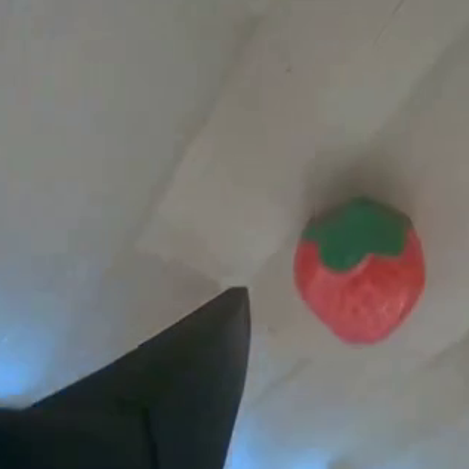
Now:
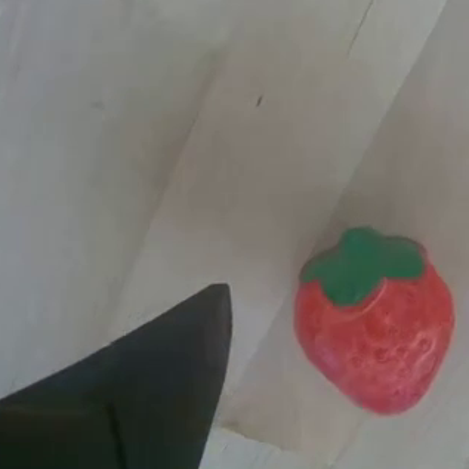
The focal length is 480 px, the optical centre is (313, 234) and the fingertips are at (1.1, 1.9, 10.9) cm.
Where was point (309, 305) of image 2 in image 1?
[306, 258]
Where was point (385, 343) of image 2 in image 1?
[362, 303]
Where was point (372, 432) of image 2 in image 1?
[345, 352]
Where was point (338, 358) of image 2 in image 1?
[324, 304]
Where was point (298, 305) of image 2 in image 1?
[297, 255]
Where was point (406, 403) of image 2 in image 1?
[374, 340]
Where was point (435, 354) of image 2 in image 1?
[403, 311]
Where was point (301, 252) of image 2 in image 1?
[308, 201]
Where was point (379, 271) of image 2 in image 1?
[366, 247]
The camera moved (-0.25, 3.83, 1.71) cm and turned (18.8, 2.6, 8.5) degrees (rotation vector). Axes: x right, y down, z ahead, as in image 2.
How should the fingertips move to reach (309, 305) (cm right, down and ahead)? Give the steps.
Same point in image 1: (306, 258)
Lens distortion: small
Corrected for the turn = (306, 258) rotated by (-18.8, -2.6, -8.5) degrees = (299, 427)
Disparity in y = 427 - 305 = 122 px
Pixels from centre = 427 - 234 = 193 px
Depth = (focal length * move down - pixels from centre * move ahead) / disparity = (480 * 3.83 - 193 * 1.71) / 122 = (1838.4 - 330.03) / 122 = 1508.37 / 122 = 12.4 cm
Right of the camera = (x - centre x) * depth / focal length = (309 - 313) * 12.4 / 480 = -0.1 cm
Down from the camera = (y - centre y) * depth / focal length = (305 - 234) * 12.4 / 480 = 1.8 cm
From the fingertips = (right, down, depth) - fingertips = (-0.1, 1.8, 12.4) - (1.1, 1.9, 10.9) = (-1.2, -0.1, 1.5) cm
Would the fingertips close on that exact spot? maybe
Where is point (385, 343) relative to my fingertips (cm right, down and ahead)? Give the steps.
Same point in image 1: (362, 303)
Lens distortion: small
Corrected for the turn = (362, 303) rotated by (-18.8, -2.6, -8.5) degrees = (367, 469)
Disparity in y = 469 - 343 = 126 px
Pixels from centre = 469 - 234 = 235 px
Depth = (focal length * move down - pixels from centre * move ahead) / disparity = (480 * 3.83 - 235 * 1.71) / 126 = (1838.4 - 401.85) / 126 = 1436.55 / 126 = 11.4 cm
Right of the camera = (x - centre x) * depth / focal length = (385 - 313) * 11.4 / 480 = 1.7 cm
Down from the camera = (y - centre y) * depth / focal length = (343 - 234) * 11.4 / 480 = 2.6 cm
From the fingertips = (right, down, depth) - fingertips = (1.7, 2.6, 11.4) - (1.1, 1.9, 10.9) = (0.6, 0.7, 0.5) cm
Would the fingertips close on that exact spot? yes
